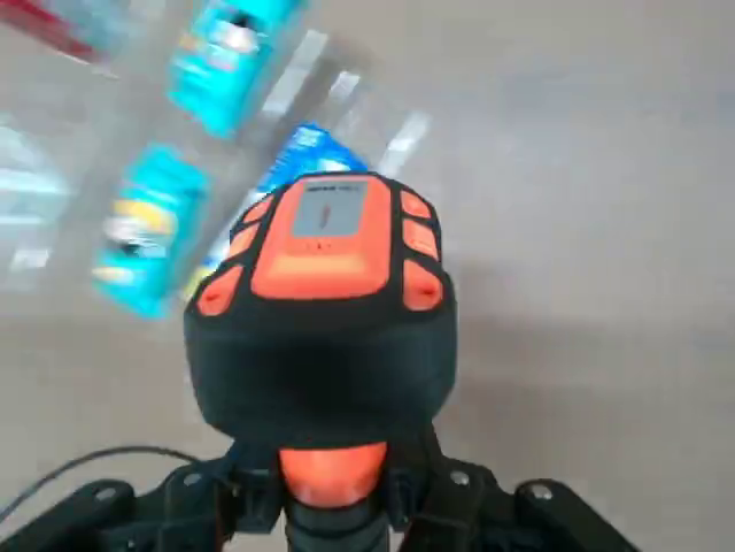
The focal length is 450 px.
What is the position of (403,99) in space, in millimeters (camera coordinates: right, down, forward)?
(29, -162, 397)

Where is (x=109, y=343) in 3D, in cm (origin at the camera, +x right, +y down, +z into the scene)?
(-29.3, 7.0, 49.4)

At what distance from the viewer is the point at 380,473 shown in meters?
0.113

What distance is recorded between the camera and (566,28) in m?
0.362

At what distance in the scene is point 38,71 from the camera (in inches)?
19.05

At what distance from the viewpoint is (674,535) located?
1.240ft

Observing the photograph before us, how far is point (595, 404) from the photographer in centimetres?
38.3

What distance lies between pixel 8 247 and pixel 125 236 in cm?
30.9

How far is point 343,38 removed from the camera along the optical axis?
0.404 meters

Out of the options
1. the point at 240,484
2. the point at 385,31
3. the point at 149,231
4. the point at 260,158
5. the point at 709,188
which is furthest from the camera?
the point at 260,158

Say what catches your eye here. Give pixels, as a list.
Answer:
- barcode scanner [324, 292]

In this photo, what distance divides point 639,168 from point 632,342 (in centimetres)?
14.4

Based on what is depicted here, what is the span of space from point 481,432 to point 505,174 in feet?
0.768

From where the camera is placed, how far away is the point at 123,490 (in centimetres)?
9.7

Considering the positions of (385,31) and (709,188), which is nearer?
(709,188)

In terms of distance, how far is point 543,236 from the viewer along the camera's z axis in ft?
1.249

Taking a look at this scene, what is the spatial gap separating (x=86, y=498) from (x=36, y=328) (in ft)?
1.764

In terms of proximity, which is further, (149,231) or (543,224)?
(543,224)
